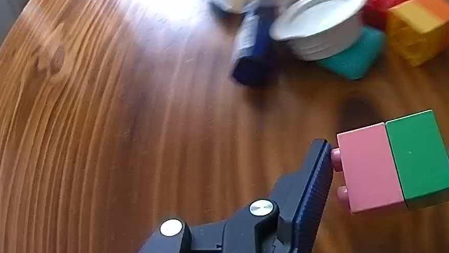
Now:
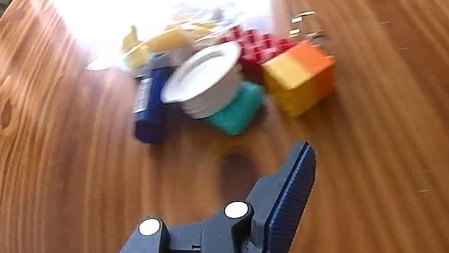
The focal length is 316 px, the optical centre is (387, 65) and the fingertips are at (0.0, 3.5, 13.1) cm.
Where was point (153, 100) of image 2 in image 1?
[261, 37]
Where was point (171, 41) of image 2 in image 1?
out of view
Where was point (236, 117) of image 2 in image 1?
[356, 61]
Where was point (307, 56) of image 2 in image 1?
[433, 5]
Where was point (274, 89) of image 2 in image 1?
[397, 37]
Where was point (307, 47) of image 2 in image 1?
out of view
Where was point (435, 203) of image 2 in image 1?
out of view
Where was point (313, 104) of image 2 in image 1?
[434, 55]
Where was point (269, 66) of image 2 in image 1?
[397, 11]
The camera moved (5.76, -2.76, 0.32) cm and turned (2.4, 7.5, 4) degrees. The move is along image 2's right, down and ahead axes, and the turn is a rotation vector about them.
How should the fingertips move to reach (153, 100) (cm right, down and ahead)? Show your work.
Same point in image 1: (261, 37)
Lens distortion: too large to triangulate
Estimated depth ≈ 17.4 cm
Right of the camera ≈ -16.3 cm
Down from the camera ≈ 2.4 cm
From the fingertips = (right, down, depth) - fingertips = (-16.3, 2.4, 17.4) - (0.0, 3.5, 13.1) = (-16.3, -1.1, 4.3) cm
Between the fingers? no
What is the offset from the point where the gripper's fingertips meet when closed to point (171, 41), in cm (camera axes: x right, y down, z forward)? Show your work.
Same point in image 1: out of view, so can't triangulate
Estimated depth ≈ 18.9 cm
Right of the camera ≈ -15.7 cm
Down from the camera ≈ -1.7 cm
From the fingertips = (right, down, depth) - fingertips = (-15.7, -1.7, 18.9) - (0.0, 3.5, 13.1) = (-15.7, -5.2, 5.8) cm
Between the fingers? no
